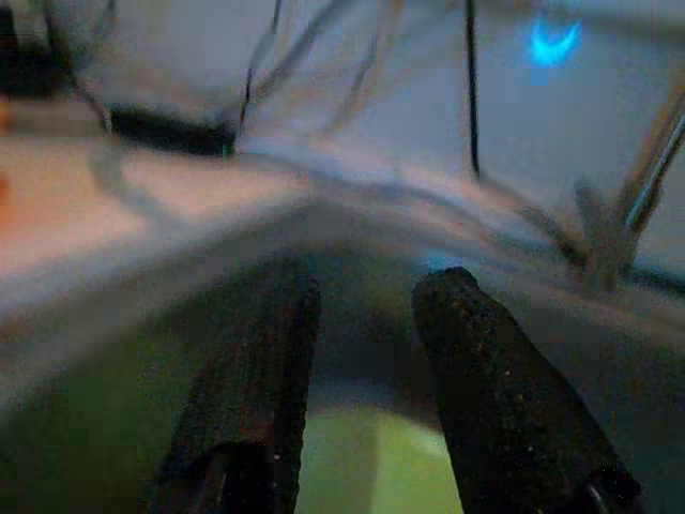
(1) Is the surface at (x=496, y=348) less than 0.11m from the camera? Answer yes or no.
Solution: Yes.
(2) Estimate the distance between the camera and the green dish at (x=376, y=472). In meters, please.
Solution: Roughly 0.283m.
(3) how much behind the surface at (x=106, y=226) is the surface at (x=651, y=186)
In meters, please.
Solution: Roughly 0.049m.
